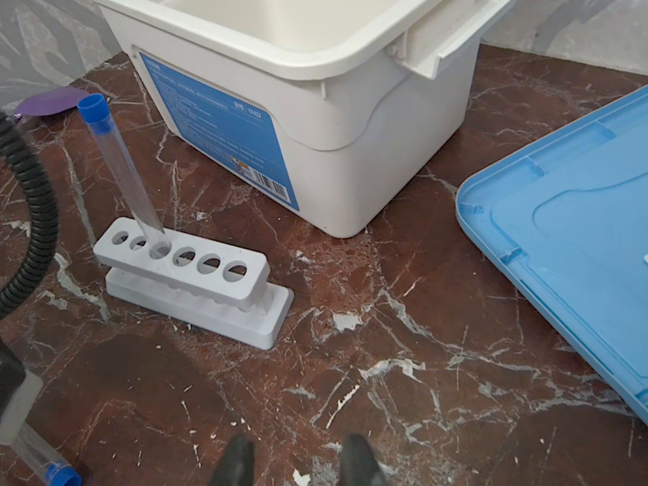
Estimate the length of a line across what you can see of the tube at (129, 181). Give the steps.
Real size ≈ 12.4 cm
Edges: (87, 96), (166, 254)
Apparent size = √((166 − 87)² + (254 − 96)²) = 177 px
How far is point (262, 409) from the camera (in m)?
0.290
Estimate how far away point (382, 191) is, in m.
0.356
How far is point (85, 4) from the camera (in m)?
0.713
